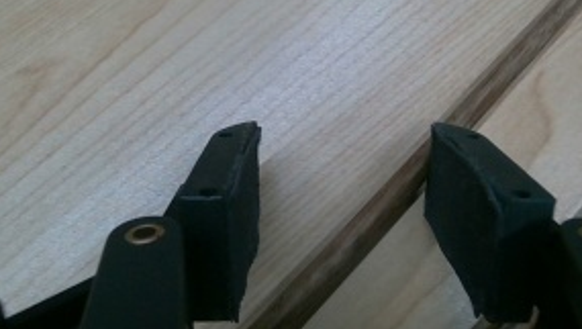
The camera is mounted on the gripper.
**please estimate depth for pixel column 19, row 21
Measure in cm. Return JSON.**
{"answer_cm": 12.6}

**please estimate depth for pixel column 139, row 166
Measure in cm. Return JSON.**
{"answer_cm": 11.4}

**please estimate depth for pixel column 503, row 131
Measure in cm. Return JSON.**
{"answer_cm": 11.4}

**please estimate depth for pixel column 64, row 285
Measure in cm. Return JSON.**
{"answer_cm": 10.7}

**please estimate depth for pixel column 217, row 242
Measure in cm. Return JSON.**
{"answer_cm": 7.4}

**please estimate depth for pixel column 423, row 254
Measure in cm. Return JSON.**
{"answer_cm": 10.6}

